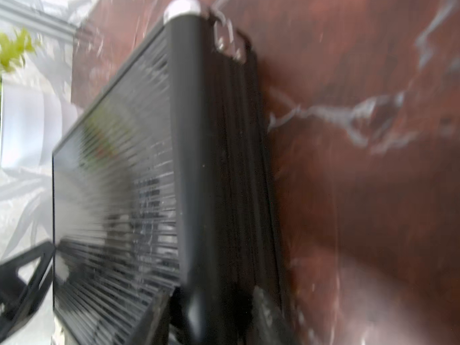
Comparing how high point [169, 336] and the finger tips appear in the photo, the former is lower.
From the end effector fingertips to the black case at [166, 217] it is 37 mm.
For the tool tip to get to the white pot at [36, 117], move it 259 mm to the left, 3 mm up and 268 mm forward.
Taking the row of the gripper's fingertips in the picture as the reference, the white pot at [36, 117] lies above it.
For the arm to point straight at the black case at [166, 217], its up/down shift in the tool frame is 24 mm up.
